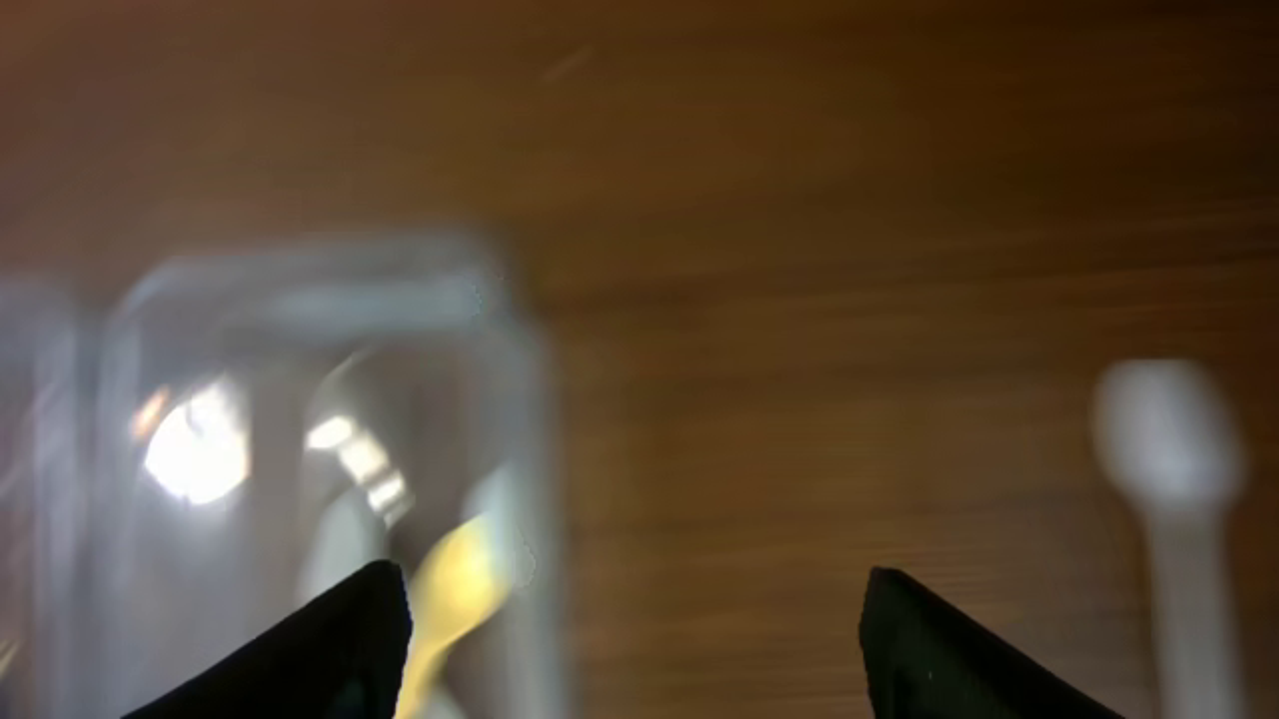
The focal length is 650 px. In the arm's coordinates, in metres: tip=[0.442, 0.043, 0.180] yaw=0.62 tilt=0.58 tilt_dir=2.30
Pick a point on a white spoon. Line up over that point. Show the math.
White spoon: pixel (1170, 450)
Spot straight below the gripper: (664, 502)
Offset right in the picture ~ 0.212 m
Offset up in the picture ~ 0.024 m
Picture right, in the arm's axes = (cos(yaw), sin(yaw)) = (cos(0.62), sin(0.62)) = (0.814, 0.581)
Picture up, in the arm's axes = (-sin(yaw), cos(yaw)) = (-0.581, 0.814)
Move = offset right * picture right + offset up * picture up = 0.212 * (0.814, 0.581) + 0.024 * (-0.581, 0.814) = (0.159, 0.143) m
Target = tip + move = (0.442, 0.043) + (0.159, 0.143) = (0.601, 0.186) m
Distance to move = sqrt(0.159**2 + 0.143**2) = 0.214 m
Lined up to begin with (within 0.02 m)? 0.214 >= 0.02, so no
